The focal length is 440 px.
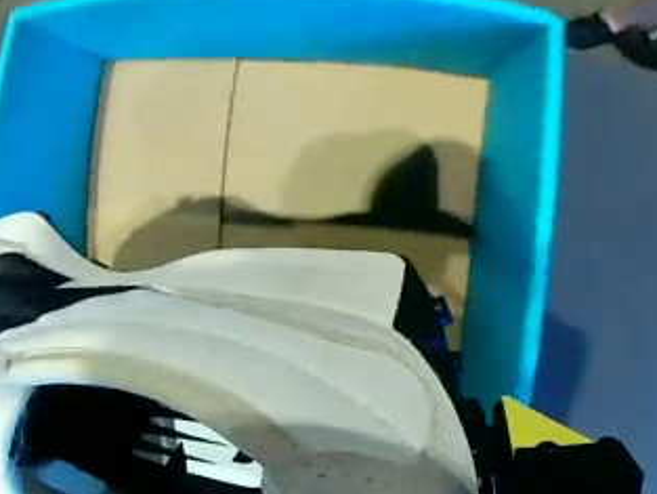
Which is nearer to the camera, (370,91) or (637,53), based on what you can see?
(370,91)

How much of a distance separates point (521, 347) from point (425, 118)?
20.0 centimetres

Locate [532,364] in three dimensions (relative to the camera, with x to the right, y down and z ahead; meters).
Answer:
(0.111, 0.068, 0.222)

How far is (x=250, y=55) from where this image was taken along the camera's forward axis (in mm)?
339

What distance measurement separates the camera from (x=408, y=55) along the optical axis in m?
0.304

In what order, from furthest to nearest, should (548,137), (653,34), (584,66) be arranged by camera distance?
1. (653,34)
2. (584,66)
3. (548,137)

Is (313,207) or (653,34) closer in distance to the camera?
(313,207)

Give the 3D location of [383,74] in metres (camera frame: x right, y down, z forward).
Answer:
(0.039, -0.139, 0.338)

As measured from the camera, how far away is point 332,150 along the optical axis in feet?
1.147

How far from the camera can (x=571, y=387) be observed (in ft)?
1.172

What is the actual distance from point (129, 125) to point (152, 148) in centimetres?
3.5

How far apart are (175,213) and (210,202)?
0.035m

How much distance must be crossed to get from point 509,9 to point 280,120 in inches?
8.03

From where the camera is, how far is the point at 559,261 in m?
0.346

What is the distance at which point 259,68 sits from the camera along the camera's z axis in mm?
347

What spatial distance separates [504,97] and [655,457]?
0.432 meters

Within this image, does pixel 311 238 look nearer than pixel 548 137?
No

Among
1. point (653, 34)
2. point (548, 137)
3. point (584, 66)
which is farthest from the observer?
point (653, 34)

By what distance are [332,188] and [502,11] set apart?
0.193 m

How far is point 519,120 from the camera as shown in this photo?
9.77 inches

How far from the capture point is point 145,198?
37.0 cm

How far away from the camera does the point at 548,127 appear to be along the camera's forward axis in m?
0.204

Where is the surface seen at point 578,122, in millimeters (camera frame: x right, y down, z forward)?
(212, -111, 329)
